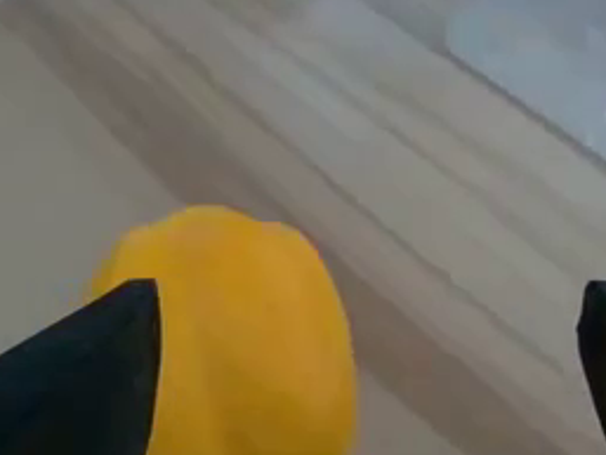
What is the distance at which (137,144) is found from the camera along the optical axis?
0.979 ft

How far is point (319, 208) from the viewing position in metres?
0.293

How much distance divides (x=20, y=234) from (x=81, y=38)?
10.2 cm

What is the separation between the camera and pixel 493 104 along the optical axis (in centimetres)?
33.8

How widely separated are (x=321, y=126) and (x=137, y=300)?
228mm

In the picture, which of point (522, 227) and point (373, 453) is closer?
point (373, 453)

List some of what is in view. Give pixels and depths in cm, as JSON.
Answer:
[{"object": "yellow pepper", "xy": [229, 376], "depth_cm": 18.1}]

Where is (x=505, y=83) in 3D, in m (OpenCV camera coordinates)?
(0.091, -0.065, 0.339)

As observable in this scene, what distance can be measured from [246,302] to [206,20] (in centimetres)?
19.7

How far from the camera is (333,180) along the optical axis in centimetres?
30.1

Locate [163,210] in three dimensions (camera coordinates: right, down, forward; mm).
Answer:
(-51, -6, 283)

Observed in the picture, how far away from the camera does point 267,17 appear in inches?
13.83

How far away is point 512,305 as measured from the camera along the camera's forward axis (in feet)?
0.916

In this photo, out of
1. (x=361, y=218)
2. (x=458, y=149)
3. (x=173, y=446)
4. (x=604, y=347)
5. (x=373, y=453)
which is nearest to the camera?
(x=604, y=347)

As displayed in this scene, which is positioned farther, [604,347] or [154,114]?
[154,114]

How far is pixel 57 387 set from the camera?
0.237 feet

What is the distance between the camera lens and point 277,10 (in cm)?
35.4

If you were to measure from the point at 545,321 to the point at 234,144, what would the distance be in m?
0.135
